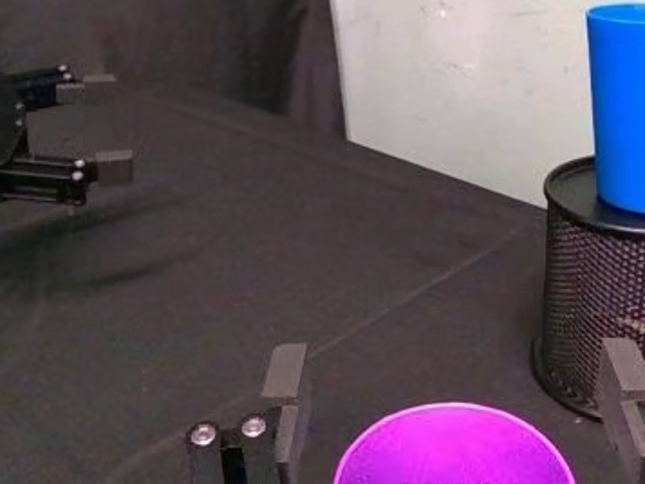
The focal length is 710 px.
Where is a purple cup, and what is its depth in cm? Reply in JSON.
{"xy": [436, 456], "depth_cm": 21.6}
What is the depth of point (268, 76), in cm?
105.1
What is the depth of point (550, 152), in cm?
87.0
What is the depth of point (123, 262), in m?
0.47
